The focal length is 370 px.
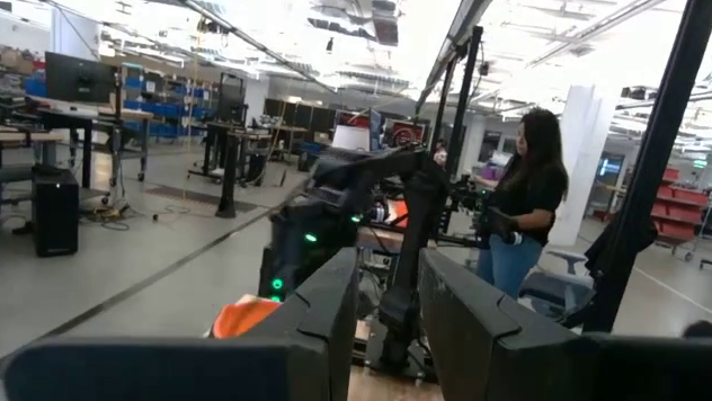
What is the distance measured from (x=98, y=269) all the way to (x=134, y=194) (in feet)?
7.582

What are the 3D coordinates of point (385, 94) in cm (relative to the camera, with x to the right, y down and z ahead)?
(45.8, -163.8, 563.8)

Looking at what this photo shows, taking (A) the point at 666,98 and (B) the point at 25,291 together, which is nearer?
(A) the point at 666,98

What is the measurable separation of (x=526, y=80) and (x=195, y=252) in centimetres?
486.6

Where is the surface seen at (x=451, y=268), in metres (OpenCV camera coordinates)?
(0.023, 0.016, 0.088)

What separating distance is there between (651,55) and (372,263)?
4.407 m

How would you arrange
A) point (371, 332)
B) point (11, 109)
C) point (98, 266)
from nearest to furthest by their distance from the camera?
point (371, 332) < point (98, 266) < point (11, 109)

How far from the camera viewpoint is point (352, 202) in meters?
0.485

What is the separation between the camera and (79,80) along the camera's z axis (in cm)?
361.2

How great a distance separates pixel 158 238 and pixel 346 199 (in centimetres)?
364.7

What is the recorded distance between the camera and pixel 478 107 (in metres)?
5.499

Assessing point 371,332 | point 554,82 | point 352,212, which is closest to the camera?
point 352,212

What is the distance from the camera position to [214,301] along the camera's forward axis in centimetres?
264.0

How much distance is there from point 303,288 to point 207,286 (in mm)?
3050

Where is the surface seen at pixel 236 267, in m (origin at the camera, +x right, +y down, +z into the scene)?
(-1.072, 0.600, 3.255)

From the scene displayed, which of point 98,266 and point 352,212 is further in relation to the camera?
point 98,266

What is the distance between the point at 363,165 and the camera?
0.495 meters

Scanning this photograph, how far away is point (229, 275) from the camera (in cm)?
308.6

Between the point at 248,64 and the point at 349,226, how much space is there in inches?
230.44

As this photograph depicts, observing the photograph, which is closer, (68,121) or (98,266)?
(98,266)

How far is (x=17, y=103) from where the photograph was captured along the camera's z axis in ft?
10.325

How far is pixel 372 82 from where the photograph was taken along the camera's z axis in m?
5.630

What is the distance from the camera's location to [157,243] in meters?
3.436
